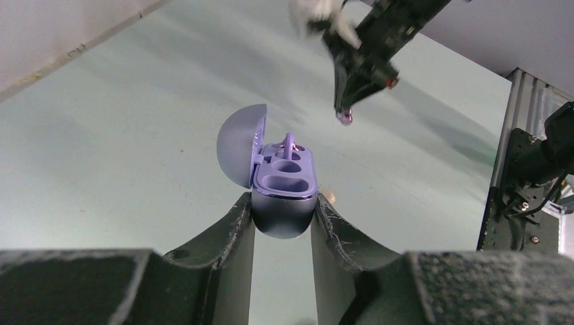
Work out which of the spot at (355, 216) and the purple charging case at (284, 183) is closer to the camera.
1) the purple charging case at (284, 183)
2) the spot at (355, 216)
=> 1)
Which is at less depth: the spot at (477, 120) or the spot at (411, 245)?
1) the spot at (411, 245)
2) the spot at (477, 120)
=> 1)
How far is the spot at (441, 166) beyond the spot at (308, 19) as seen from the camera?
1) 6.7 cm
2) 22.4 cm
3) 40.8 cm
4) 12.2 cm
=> 2)
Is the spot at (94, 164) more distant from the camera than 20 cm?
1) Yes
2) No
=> 1)
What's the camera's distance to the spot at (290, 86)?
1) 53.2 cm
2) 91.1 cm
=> 1)
